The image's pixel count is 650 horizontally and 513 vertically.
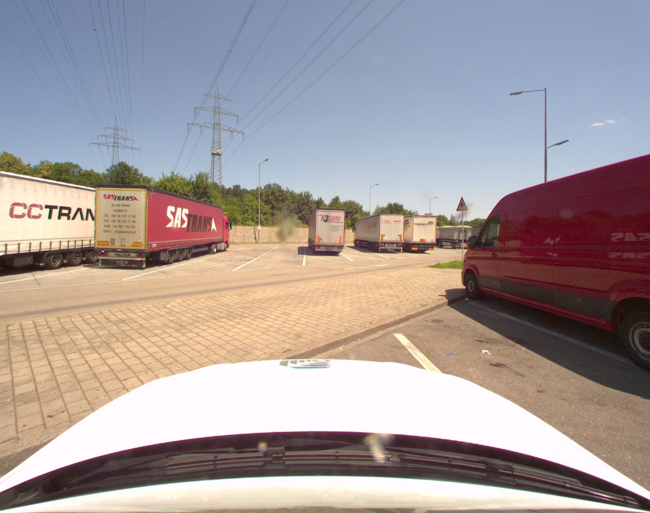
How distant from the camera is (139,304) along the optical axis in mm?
6329

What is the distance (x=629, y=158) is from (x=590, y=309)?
2009mm

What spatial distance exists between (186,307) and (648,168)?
7.32 m

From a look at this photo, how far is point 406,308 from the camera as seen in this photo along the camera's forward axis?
6808 millimetres

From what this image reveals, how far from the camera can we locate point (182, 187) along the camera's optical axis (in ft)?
138

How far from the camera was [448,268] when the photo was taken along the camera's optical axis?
15236 mm

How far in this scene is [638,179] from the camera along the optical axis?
4.08m

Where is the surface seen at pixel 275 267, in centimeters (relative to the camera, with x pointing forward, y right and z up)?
(1784, -290, -57)

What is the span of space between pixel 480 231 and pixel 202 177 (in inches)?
1705

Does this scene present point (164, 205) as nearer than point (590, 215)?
No

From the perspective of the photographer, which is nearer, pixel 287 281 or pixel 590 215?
pixel 590 215

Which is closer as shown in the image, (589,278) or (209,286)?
(589,278)

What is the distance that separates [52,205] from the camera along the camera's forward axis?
522 inches

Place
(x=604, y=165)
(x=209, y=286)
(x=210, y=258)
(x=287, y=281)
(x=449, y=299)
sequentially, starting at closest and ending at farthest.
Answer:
1. (x=604, y=165)
2. (x=449, y=299)
3. (x=209, y=286)
4. (x=287, y=281)
5. (x=210, y=258)

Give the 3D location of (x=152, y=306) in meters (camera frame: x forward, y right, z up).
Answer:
(6.27, -3.57, -1.01)

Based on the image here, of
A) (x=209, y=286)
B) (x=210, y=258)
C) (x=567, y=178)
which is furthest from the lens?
(x=210, y=258)

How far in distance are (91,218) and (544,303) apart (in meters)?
19.4

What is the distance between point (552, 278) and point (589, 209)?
121 cm

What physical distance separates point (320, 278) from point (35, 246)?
12.3 m

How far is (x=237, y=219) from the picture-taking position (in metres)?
47.8

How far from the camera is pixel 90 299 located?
7577 mm

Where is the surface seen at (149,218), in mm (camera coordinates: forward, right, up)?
(14559, -8570, 1813)

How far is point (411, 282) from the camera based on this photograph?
10474 millimetres
